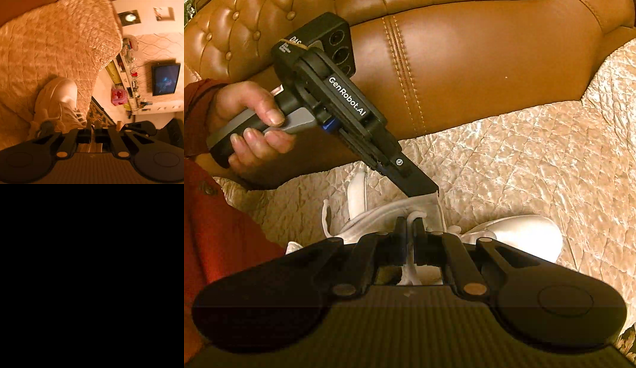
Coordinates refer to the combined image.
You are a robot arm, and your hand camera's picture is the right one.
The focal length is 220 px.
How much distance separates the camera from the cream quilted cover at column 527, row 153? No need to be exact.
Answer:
0.39 m
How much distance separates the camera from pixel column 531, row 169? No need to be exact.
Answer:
0.37 m
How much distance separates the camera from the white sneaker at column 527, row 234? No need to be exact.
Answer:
0.25 m
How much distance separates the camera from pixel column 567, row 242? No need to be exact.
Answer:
0.28 m
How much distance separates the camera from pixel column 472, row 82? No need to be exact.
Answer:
0.42 m
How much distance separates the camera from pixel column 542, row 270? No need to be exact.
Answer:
0.06 m
